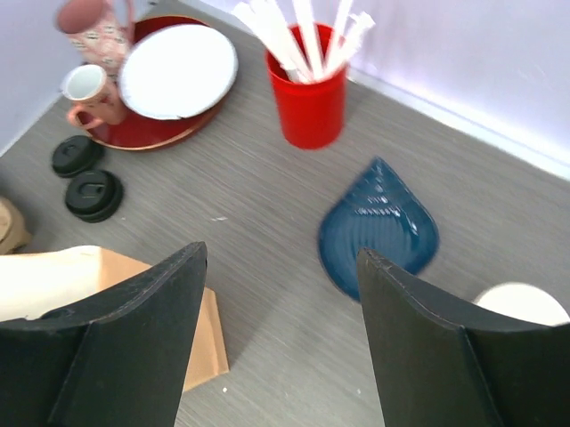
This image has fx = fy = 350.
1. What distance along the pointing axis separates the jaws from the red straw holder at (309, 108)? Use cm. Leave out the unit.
32.8
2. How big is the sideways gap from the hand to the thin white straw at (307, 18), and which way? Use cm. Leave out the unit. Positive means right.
2.9
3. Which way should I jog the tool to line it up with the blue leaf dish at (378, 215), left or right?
right
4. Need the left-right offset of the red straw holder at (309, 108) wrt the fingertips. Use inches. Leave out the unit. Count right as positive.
1.3
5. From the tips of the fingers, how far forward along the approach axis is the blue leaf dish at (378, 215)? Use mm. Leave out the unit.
235
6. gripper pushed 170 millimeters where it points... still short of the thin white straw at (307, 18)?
Yes
